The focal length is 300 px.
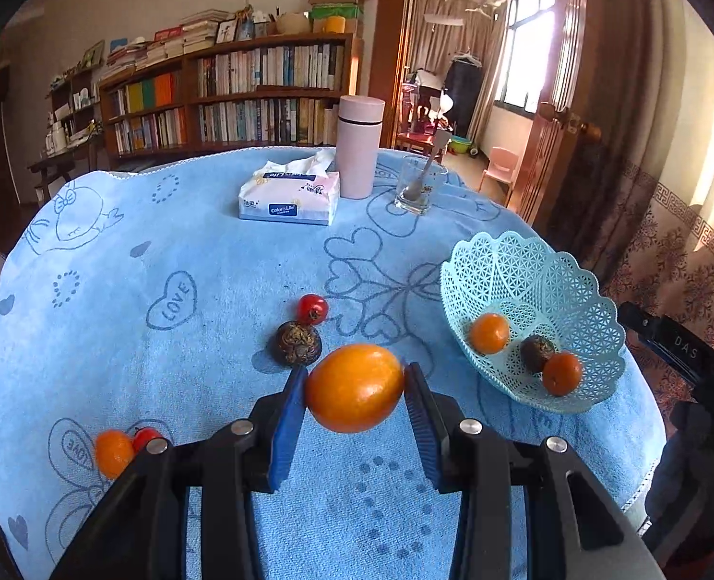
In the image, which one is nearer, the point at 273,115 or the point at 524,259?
the point at 524,259

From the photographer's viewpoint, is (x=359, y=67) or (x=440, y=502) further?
(x=359, y=67)

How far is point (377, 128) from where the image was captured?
0.378 meters

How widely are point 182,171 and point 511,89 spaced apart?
433.8 centimetres

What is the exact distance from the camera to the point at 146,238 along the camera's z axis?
1.073ft

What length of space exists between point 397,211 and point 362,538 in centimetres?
39.6

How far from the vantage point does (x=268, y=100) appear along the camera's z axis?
1094mm

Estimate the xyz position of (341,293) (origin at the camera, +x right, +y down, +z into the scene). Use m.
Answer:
(-0.016, 0.004, 0.298)

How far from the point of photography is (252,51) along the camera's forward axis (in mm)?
933

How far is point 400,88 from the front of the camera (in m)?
1.208

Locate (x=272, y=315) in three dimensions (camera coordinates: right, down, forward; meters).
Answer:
(-0.080, 0.024, 0.269)

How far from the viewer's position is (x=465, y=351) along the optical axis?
203 millimetres

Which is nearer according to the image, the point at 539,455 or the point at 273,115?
the point at 539,455

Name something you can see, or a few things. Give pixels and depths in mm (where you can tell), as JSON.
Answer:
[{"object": "tissue pack", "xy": [287, 200], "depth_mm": 355}, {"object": "red tomato", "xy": [312, 309], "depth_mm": 254}, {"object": "pale blue lattice basket", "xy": [575, 286], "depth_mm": 277}, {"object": "spoon", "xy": [419, 185], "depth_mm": 410}, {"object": "red fruit", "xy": [146, 437]}, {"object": "pink flask", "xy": [359, 147], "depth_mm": 392}]

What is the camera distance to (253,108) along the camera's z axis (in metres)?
1.125

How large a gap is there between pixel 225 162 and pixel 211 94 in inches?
42.18

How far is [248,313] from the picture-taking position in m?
0.268

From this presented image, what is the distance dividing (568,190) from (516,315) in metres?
0.895
